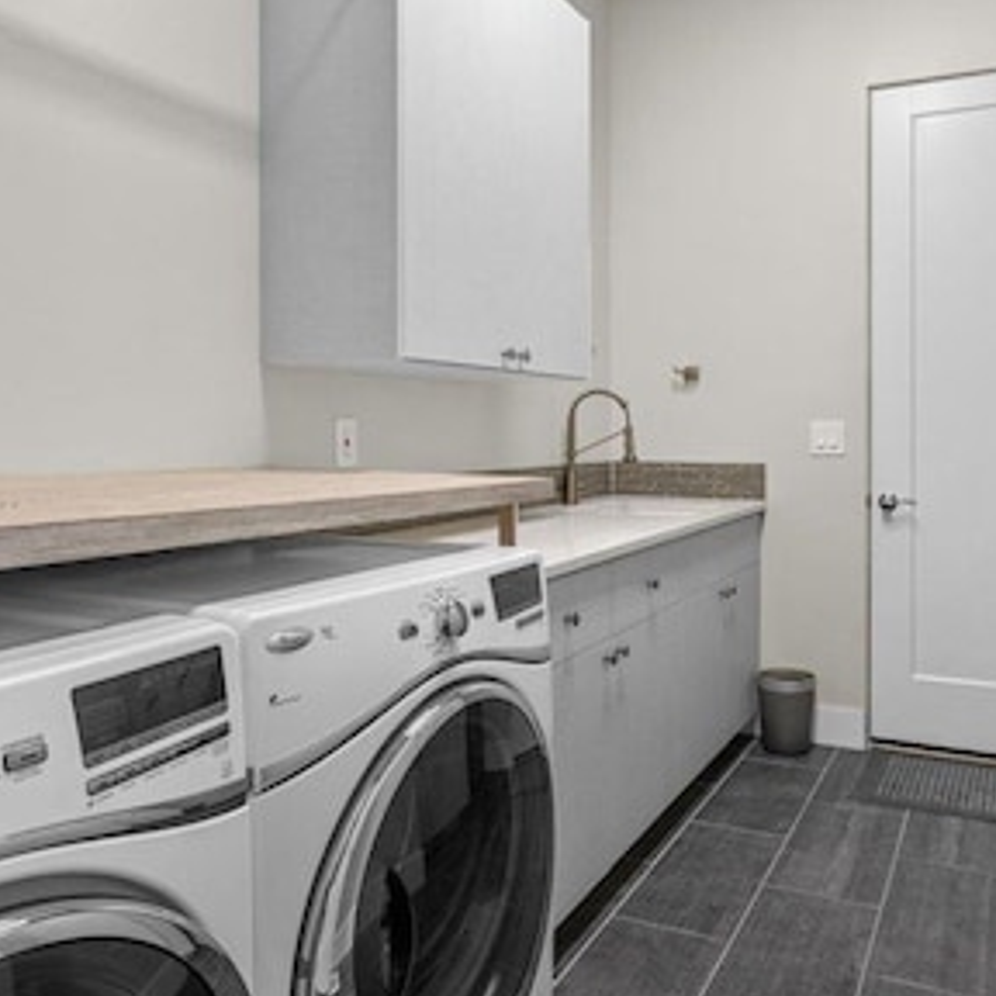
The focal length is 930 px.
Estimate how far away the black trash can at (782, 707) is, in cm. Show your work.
Opposite edges: (787, 668), (787, 757)
Real size ~ 30.2 cm
Size in the image = 757 - 668 = 89 px
Depth = focal length * real size / size in the image = 930 * 30.2 / 89 = 315.6 cm
